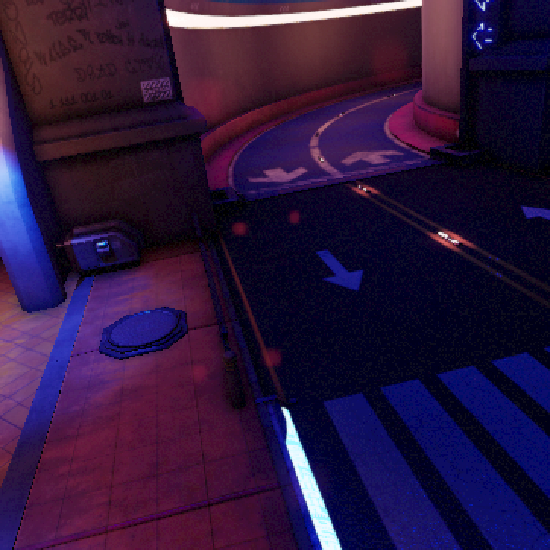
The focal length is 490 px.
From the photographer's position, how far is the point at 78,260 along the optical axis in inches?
573

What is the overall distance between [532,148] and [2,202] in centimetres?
1820

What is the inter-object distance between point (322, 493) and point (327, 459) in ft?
2.03

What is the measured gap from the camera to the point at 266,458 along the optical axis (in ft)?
23.8

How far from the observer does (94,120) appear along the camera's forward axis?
15.1 metres

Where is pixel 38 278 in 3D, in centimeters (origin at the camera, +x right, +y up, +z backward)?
(-637, -11, -1279)

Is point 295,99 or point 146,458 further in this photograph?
point 295,99

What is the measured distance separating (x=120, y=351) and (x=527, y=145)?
17.0 meters

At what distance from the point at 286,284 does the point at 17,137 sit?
26.2 feet

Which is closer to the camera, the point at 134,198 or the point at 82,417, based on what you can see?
the point at 82,417

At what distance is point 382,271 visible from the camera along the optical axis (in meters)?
13.1

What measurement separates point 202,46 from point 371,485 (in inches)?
1298

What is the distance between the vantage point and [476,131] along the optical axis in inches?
892

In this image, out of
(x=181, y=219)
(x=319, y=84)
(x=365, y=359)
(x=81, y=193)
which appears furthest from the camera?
(x=319, y=84)

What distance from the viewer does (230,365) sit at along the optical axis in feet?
26.2

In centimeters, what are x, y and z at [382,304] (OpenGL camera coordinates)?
(247, -70, -1144)

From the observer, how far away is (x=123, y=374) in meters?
9.77

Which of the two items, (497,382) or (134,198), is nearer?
(497,382)

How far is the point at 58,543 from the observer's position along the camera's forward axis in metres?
6.31

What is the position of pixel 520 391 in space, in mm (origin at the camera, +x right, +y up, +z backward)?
(4053, -1939, -8228)

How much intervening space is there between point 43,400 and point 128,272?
612 cm

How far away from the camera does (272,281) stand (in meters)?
13.3

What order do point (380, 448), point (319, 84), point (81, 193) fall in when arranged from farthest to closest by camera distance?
point (319, 84) → point (81, 193) → point (380, 448)
